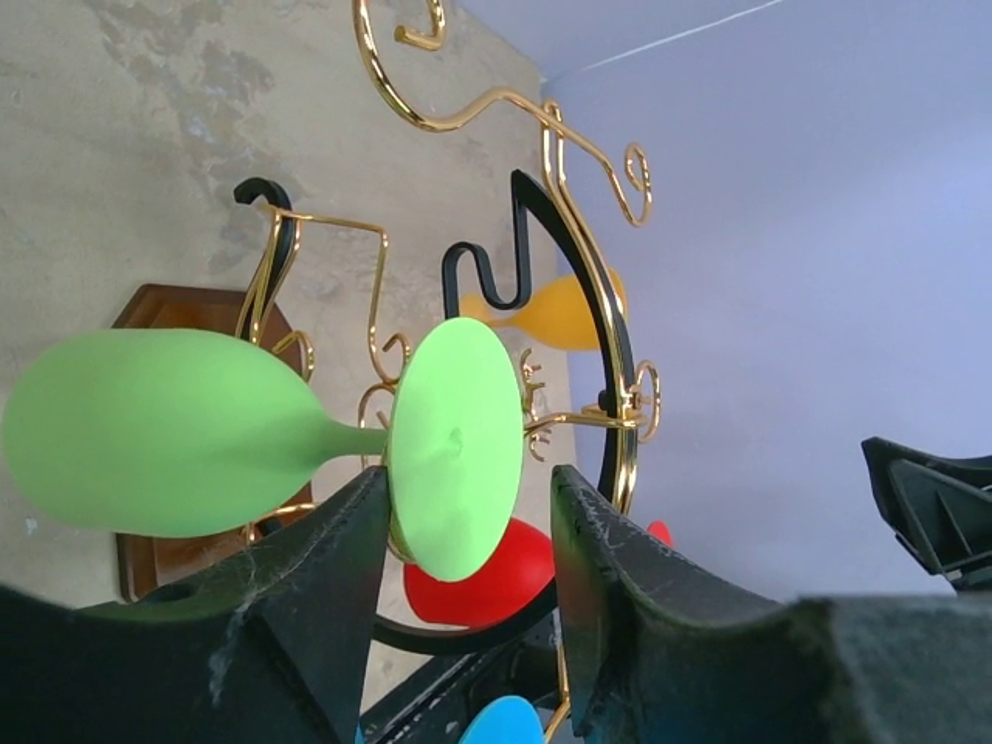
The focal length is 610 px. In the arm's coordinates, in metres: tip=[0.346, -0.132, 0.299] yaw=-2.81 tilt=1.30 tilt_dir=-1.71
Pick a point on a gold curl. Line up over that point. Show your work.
Gold curl: pixel (453, 123)
Where the gripper would land: (422, 479)
Error right in the image ≈ 0.014 m
Error up in the image ≈ 0.111 m
Image right, in the arm's axes = (cos(yaw), sin(yaw)) = (cos(-2.81), sin(-2.81)) = (-0.946, -0.326)
Image up, in the arm's axes = (-sin(yaw), cos(yaw)) = (0.326, -0.946)
Move = error right * image right + error up * image up = 0.014 * (-0.946, -0.326) + 0.111 * (0.326, -0.946) = (0.023, -0.110) m
Target = tip + move = (0.346, -0.132) + (0.023, -0.110) = (0.369, -0.242) m
Length of the move = sqrt(0.023^2 + (-0.110)^2) = 0.112 m
Already lined up (within 0.02 m)? 0.112 >= 0.02, so no
